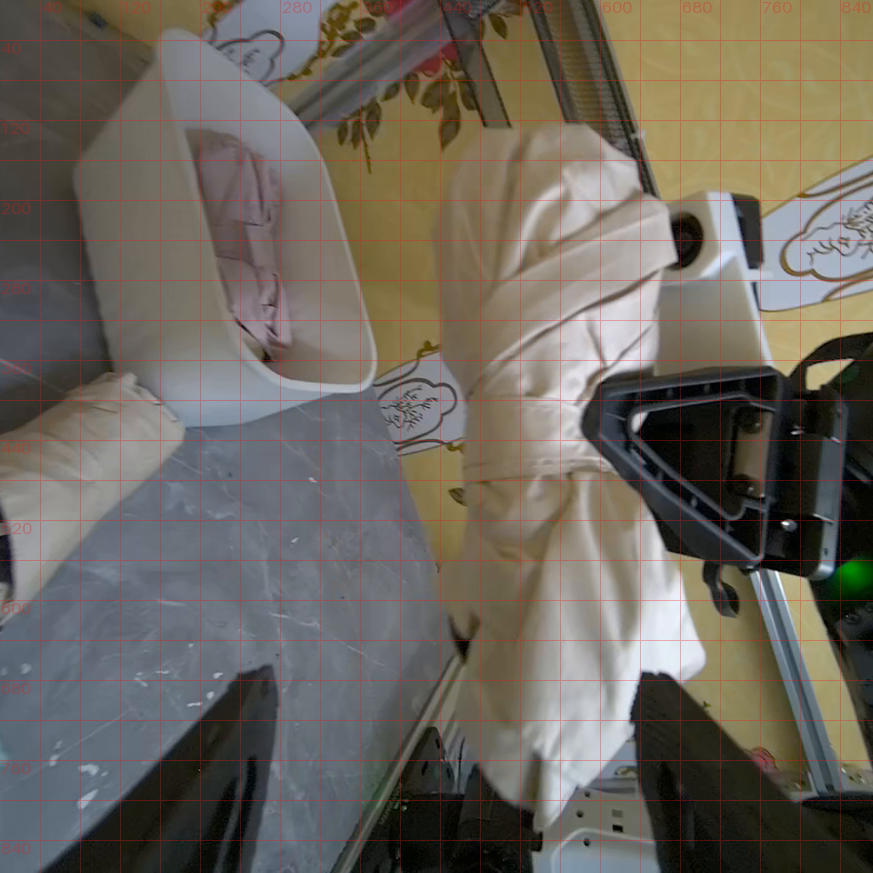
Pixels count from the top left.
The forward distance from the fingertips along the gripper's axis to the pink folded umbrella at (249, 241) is 14.2 in.
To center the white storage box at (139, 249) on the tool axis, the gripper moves 8.1 in left and 1.5 in up.
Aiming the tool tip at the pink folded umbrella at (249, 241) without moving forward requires 6.4 in left and 1.3 in up.
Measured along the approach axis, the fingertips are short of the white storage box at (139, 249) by 10.9 in.
